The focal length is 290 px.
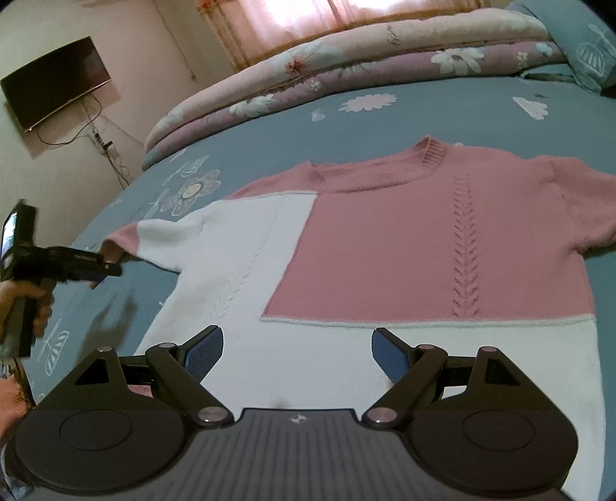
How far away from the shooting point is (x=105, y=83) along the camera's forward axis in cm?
124.5

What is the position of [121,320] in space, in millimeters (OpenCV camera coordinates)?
(-254, 80, 345)

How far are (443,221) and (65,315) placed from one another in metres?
0.690

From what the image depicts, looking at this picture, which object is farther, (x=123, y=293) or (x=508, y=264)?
(x=123, y=293)

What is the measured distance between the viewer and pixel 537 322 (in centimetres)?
14.3

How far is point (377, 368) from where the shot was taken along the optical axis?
0.179 metres

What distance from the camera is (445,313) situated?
185 millimetres

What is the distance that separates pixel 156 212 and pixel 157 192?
0.181 meters

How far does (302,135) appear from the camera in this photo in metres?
0.583

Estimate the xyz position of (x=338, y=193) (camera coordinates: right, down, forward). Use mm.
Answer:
(50, -89, 350)

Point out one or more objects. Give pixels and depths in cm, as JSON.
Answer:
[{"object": "bed", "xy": [442, 115], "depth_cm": 42.9}]

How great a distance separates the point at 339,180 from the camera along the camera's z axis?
371 mm

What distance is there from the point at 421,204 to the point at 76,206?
178.0 centimetres

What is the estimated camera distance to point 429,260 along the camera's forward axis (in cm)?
22.3

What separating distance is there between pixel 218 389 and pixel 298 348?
0.076 meters

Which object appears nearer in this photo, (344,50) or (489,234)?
(489,234)

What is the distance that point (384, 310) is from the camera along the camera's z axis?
0.687ft

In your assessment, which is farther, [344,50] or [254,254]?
[344,50]
